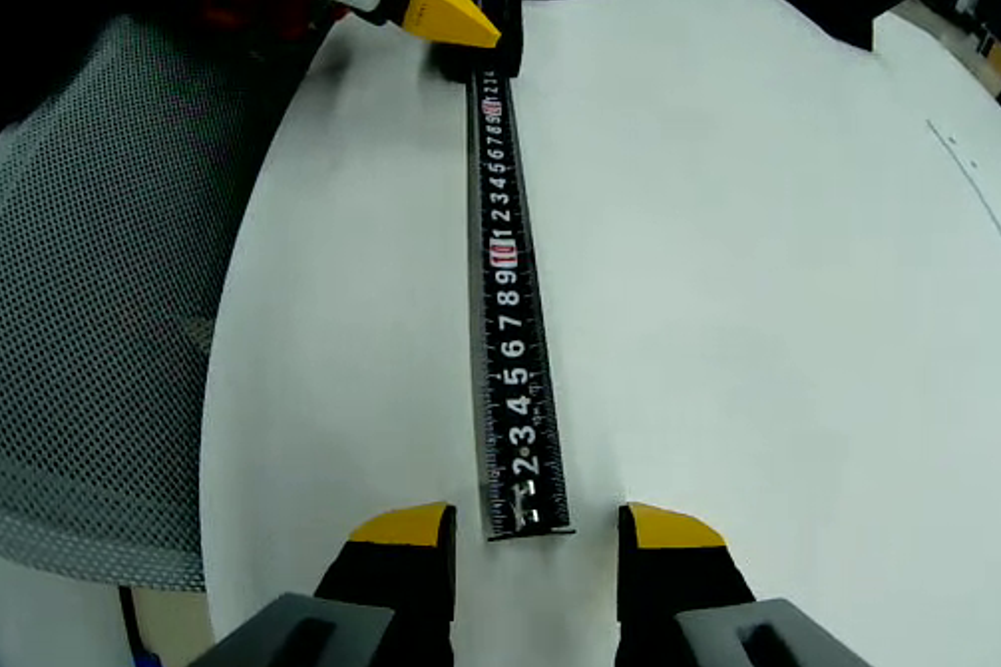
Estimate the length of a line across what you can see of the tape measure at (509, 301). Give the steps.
Real size ≈ 2.2 cm
Edges: (474, 306), (539, 298)
Size in the image = √((539 − 474)² + (306 − 298)²) = 65 px
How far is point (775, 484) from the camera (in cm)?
13.1
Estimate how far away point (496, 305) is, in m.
0.137
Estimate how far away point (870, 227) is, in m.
0.186
